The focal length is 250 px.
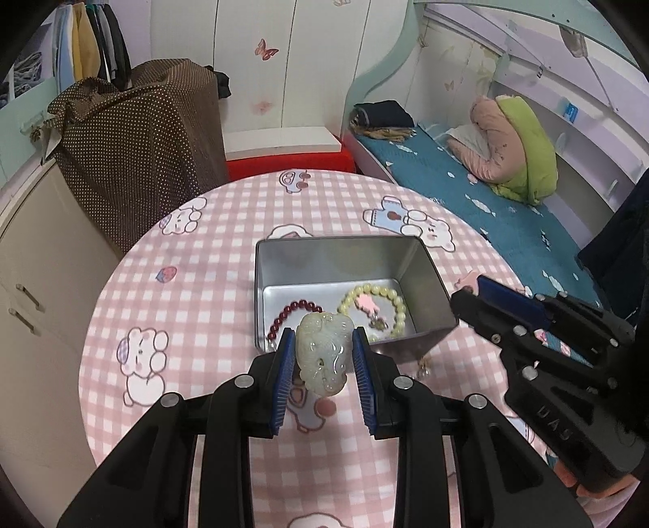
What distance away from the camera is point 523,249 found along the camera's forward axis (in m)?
0.829

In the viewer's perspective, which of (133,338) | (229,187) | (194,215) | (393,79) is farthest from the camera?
(393,79)

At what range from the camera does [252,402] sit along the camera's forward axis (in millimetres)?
72

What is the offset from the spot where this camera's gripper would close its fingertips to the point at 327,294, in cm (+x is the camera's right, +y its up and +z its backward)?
(0.2, 1.3, -11.9)

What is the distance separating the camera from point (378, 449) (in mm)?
163

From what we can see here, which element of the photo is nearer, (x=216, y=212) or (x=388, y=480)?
(x=388, y=480)

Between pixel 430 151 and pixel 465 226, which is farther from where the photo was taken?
pixel 430 151

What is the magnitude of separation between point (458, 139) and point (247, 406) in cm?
163.2

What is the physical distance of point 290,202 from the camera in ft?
1.105

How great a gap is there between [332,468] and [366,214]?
0.991ft

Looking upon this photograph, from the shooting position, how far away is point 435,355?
0.722 ft

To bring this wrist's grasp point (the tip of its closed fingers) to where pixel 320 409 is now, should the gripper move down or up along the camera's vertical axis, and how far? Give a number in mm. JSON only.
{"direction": "down", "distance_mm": 76}

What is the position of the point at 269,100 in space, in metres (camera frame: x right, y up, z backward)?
(-0.323, 0.978, -1.165)

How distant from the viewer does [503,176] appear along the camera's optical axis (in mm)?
1023

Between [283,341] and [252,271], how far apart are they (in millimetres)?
165

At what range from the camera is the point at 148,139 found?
0.493m

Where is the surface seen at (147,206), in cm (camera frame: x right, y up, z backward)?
(-58.3, 21.4, -64.4)

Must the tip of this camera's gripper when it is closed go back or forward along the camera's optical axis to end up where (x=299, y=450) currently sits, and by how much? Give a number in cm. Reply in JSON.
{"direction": "forward", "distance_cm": 2.7}

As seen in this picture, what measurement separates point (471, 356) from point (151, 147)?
2.729ft

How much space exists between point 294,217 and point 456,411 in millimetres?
290

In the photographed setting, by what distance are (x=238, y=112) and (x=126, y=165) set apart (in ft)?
2.863

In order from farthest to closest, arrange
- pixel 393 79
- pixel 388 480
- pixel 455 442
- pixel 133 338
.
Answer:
pixel 393 79, pixel 133 338, pixel 388 480, pixel 455 442

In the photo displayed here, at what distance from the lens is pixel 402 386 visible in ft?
0.250

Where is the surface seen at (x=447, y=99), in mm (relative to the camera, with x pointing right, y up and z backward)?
(875, 1243, -1334)

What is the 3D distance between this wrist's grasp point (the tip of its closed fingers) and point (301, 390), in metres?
0.088

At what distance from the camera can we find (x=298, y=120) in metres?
1.316

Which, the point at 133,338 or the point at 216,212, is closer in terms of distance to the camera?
the point at 133,338
